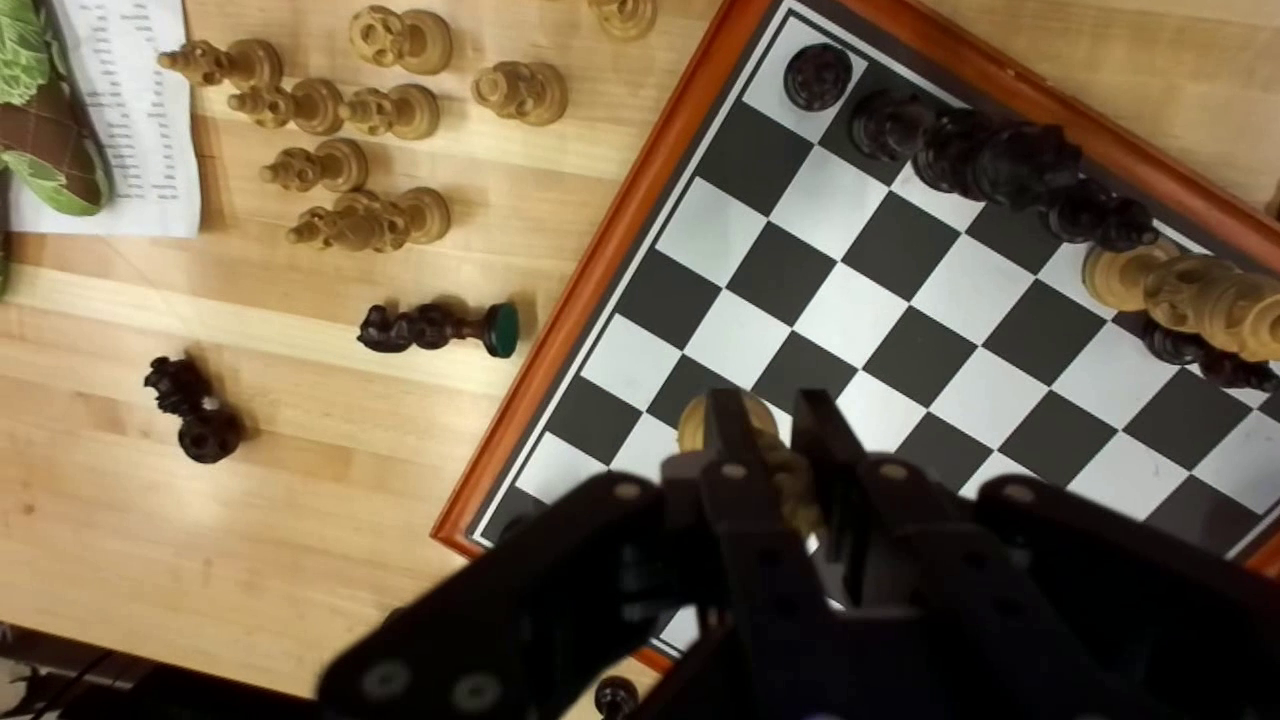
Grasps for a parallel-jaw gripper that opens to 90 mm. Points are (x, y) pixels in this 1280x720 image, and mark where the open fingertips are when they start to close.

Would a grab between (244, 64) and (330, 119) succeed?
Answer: Yes

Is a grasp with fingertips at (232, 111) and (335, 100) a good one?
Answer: Yes

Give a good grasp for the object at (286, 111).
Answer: [[276, 66], [290, 145]]

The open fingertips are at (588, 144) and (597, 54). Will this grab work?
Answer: No

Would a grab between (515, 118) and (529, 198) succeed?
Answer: No

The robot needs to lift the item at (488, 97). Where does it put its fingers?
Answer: [[497, 33], [533, 144]]

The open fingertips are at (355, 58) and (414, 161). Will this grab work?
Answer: Yes

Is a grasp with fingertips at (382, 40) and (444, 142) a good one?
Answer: No

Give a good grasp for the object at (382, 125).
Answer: [[362, 82], [407, 137]]

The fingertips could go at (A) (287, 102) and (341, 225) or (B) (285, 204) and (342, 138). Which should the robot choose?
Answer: B

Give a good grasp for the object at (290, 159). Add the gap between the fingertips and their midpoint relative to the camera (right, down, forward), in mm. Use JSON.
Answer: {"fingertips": [[267, 191], [357, 144]], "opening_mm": 57, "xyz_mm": [-161, -94, 358]}

